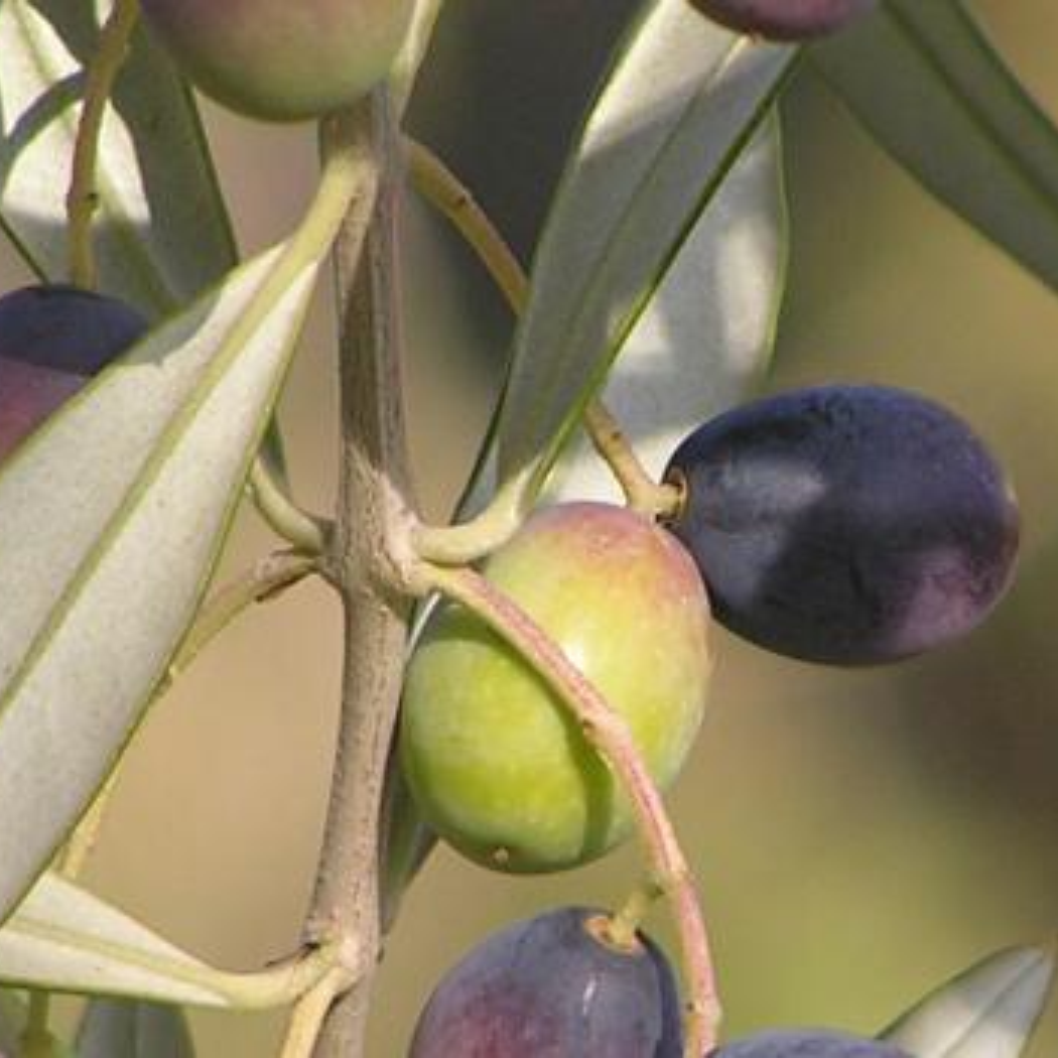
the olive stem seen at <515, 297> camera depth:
11.1 in
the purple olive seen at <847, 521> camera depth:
11.4 in
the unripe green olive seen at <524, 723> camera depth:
10.5 in
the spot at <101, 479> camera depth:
9.7 in
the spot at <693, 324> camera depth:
12.2 in
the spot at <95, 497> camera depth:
9.7 in
